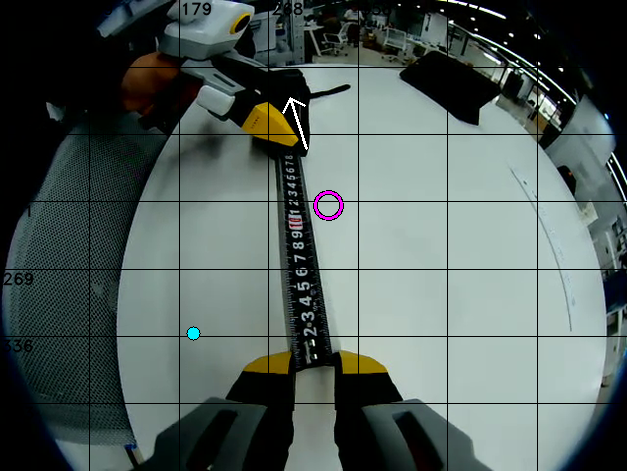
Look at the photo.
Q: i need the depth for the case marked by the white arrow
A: Around 0.164 m.
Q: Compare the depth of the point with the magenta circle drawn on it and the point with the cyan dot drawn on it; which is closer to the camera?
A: The point with the cyan dot drawn on it is the nearer one.
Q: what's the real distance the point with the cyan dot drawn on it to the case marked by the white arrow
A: Close to 0.223 m.
